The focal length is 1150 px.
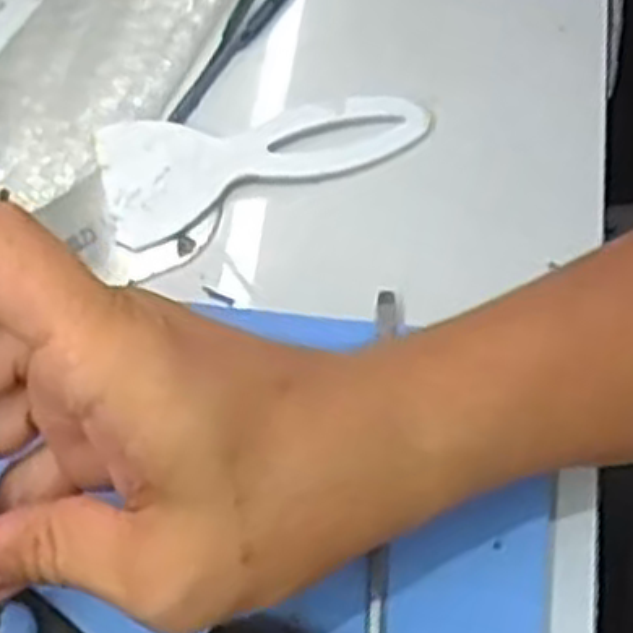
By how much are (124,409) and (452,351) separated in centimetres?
9.7

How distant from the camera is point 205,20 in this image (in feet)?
1.550

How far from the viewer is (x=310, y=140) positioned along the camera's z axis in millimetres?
442

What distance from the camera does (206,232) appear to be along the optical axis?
0.430 m

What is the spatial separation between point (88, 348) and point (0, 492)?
0.083m

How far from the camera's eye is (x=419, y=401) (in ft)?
0.990

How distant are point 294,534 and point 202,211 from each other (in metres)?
0.181

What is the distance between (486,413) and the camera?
301 mm

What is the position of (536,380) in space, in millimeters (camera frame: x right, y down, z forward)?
(59, 17, 307)

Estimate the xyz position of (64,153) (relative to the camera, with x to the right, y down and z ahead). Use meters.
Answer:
(-0.097, -0.063, 0.449)

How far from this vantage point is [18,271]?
0.901 feet

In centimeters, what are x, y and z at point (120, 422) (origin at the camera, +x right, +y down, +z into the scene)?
(-4.5, 2.5, 26.9)

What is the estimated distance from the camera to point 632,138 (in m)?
1.221

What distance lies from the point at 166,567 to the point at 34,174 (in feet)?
0.691

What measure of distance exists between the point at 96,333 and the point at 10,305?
0.076 ft

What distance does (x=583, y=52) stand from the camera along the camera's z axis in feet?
1.512

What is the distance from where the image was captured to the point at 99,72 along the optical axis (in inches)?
18.02
